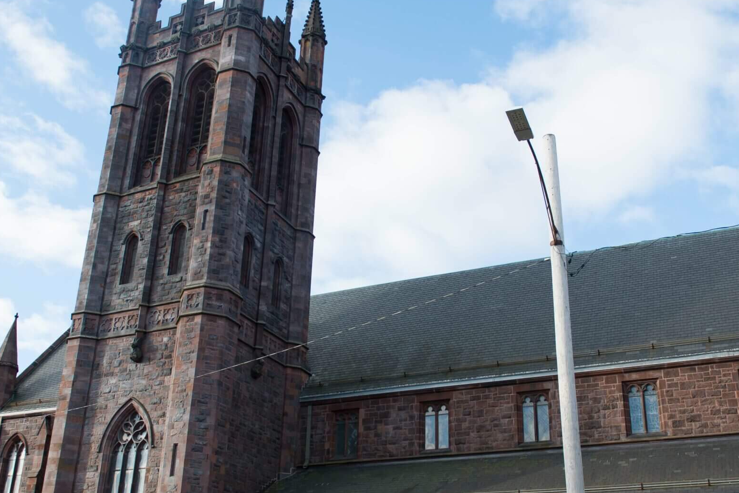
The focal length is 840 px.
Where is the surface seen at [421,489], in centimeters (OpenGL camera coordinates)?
(152, -710, -2404)

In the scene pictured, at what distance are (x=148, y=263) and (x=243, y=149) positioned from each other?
16.5ft

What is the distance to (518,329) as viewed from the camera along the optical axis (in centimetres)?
2884

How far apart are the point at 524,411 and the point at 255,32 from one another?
16.5m

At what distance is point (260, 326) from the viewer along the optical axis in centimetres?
2838

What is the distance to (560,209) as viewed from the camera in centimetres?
1129

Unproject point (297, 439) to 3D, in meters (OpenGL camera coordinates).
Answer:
(-2.51, -6.76, -28.99)

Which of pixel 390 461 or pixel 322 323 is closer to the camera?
pixel 390 461

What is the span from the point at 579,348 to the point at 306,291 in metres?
10.4

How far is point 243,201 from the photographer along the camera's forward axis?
94.2 feet

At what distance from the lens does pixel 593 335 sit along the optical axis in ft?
88.7

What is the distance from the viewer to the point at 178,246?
94.4ft

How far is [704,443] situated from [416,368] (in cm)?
991

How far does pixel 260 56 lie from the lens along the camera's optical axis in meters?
31.8

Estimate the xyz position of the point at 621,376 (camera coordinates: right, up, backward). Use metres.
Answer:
(7.69, -3.98, -25.23)

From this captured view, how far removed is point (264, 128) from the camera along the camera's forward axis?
32.2 meters

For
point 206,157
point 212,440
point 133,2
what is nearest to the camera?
point 212,440

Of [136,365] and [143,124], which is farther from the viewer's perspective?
[143,124]

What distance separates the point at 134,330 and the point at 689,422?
17.6 metres

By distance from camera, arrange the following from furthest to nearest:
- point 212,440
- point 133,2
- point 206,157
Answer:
1. point 133,2
2. point 206,157
3. point 212,440

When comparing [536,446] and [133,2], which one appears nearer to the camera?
[536,446]

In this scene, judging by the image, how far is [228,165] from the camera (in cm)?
2827

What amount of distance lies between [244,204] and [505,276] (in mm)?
10772
